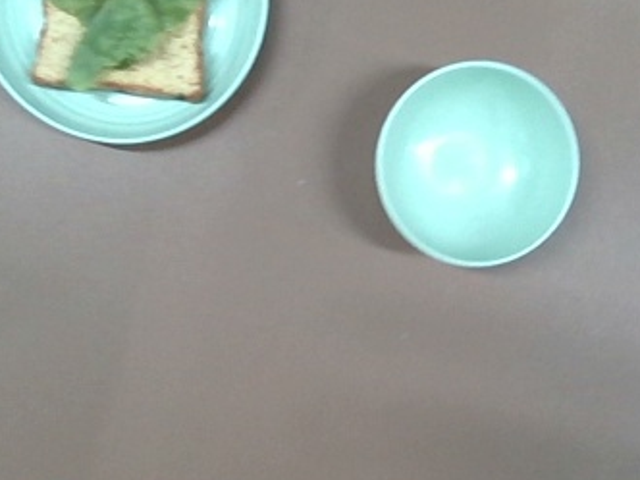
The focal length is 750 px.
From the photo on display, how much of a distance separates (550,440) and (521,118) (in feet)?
0.798

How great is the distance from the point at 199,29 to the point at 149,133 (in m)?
0.079

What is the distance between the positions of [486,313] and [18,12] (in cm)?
39.4

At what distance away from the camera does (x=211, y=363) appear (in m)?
0.547

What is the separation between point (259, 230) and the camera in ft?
1.784

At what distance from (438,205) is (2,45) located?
320 millimetres

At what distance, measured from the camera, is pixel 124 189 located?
21.18 inches

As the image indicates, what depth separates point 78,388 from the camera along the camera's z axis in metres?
0.543

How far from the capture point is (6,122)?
53.2 cm

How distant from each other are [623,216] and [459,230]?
0.433 feet

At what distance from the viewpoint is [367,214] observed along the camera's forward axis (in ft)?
1.794

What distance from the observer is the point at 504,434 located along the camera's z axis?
55.9 cm

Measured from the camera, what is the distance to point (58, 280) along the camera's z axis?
53.9cm

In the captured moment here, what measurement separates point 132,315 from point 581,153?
0.350 meters

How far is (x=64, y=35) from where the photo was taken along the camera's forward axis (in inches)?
20.01

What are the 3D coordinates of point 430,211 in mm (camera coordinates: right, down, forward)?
(79, -20, 530)

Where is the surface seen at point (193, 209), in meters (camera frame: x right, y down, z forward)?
(-0.091, -0.022, 0.541)

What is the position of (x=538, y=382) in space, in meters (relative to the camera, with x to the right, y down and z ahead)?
(0.165, 0.108, 0.558)
